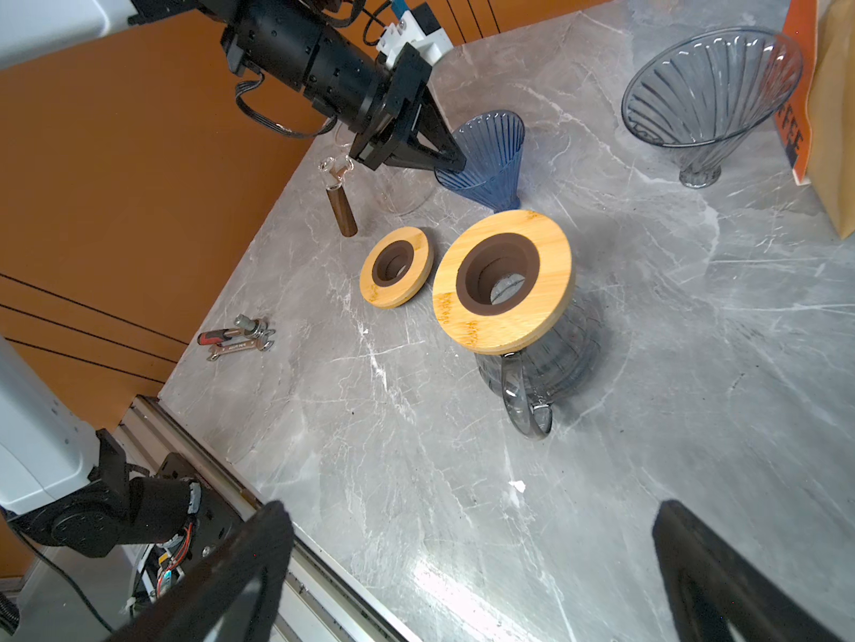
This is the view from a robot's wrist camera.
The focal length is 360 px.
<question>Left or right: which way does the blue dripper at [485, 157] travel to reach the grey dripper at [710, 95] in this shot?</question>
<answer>Right.</answer>
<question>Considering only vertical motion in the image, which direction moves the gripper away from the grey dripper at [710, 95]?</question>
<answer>Down.</answer>
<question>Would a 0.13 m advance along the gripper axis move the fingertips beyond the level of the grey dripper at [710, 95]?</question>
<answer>Nope.</answer>
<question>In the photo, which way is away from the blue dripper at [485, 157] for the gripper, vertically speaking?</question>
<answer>Down.</answer>
